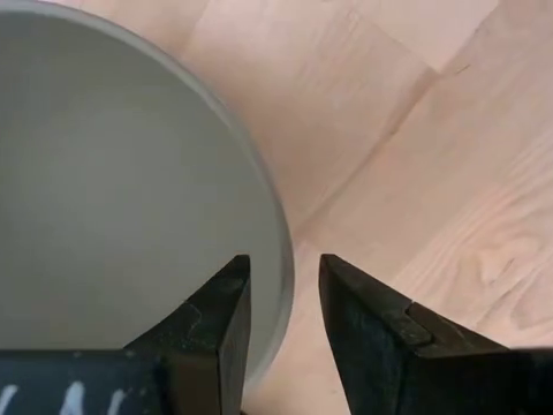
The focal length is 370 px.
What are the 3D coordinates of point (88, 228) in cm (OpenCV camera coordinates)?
(-9.0, 1.0, 17.2)

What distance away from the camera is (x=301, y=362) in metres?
0.205

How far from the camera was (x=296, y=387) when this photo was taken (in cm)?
21.1

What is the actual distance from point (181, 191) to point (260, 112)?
50 mm

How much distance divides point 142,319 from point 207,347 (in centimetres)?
13.0

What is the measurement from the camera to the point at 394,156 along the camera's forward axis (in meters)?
0.164

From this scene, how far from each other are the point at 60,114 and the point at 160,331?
0.411 feet

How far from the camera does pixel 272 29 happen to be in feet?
0.493

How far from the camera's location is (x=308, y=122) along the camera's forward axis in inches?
6.36

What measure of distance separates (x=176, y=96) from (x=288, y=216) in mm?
73

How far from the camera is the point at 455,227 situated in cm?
17.3

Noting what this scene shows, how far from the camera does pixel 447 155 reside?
0.532 feet

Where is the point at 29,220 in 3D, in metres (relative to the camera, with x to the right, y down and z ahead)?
(-0.111, 0.006, 0.159)

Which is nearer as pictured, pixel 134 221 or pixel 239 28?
pixel 239 28

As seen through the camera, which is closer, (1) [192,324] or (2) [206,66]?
(1) [192,324]

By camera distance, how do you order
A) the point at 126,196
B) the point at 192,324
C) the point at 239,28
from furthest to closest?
the point at 126,196
the point at 239,28
the point at 192,324

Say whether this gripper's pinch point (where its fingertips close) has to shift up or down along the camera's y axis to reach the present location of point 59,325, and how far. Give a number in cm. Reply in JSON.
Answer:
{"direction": "down", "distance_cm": 3.3}

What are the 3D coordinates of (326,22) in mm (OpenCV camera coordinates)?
(19, -73, 148)

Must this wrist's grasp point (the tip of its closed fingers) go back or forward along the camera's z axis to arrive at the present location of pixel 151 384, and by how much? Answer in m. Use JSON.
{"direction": "back", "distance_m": 0.076}

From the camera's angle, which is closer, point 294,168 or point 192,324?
point 192,324

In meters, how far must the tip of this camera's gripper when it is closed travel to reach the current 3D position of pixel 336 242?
0.074

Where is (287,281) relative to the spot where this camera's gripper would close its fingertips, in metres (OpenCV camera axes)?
(-0.001, 0.002, 0.004)

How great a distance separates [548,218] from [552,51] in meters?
0.069

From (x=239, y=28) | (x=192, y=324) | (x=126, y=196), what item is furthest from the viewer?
(x=126, y=196)

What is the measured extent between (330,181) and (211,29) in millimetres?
82

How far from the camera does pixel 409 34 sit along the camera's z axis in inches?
5.81

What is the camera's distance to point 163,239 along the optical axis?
17.7cm
